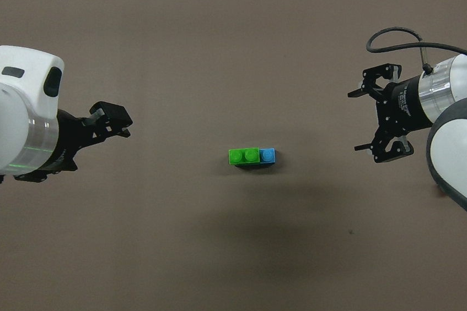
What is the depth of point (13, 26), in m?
0.89
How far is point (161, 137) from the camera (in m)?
0.86
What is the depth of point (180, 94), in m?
0.88
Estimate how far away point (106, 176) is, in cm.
84.2
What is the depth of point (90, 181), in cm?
84.3
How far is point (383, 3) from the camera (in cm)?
89.3
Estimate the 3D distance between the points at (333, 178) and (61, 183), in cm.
60.8
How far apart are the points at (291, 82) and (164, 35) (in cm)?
32.0
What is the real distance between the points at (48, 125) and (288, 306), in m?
0.63
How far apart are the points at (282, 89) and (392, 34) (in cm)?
29.1
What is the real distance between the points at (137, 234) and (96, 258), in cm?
9.6
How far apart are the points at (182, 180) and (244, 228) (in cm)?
17.5
